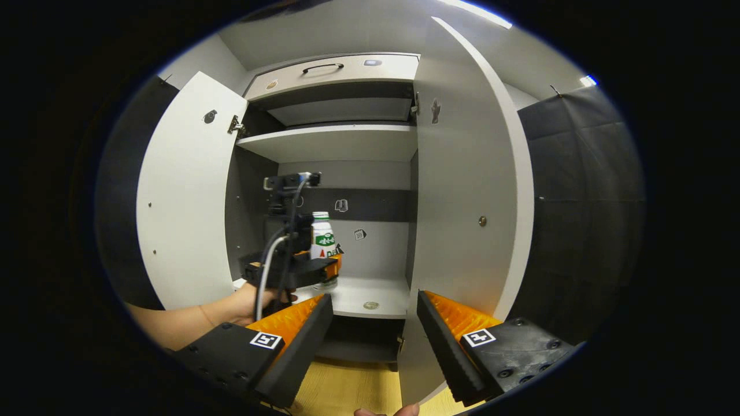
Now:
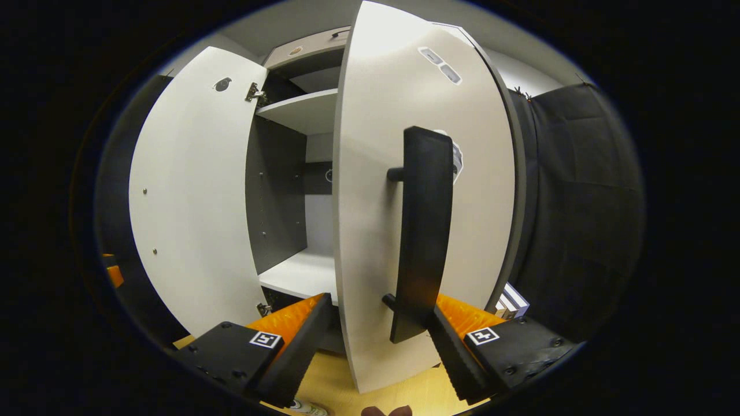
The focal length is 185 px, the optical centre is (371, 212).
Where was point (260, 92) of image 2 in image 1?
[240, 125]
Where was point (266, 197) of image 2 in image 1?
[241, 217]
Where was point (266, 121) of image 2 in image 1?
[243, 151]
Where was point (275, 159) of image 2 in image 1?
[250, 184]
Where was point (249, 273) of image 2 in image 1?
[225, 279]
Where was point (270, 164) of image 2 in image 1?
[246, 188]
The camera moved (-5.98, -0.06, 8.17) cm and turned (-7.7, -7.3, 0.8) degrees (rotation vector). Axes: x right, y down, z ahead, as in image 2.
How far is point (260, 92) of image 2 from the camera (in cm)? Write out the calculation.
In image 1: (240, 125)
Lens distortion: too large to triangulate
Depth by eye ~ 27.8 cm
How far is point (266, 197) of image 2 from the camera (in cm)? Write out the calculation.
In image 1: (241, 217)
Lens distortion: too large to triangulate
Depth by eye ~ 40.7 cm
